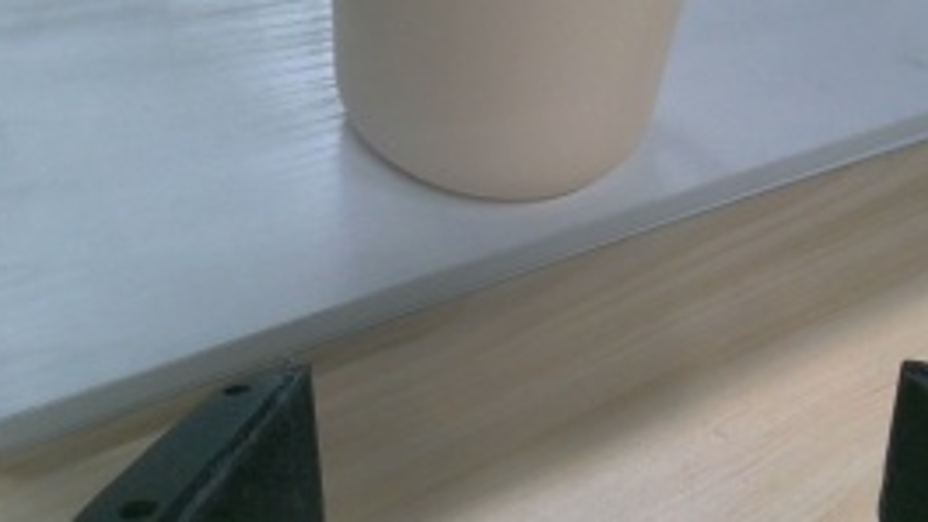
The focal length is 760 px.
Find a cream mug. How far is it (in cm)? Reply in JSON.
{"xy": [502, 33], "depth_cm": 15.2}
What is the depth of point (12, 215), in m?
0.17
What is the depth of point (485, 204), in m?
0.19
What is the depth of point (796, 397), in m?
0.19
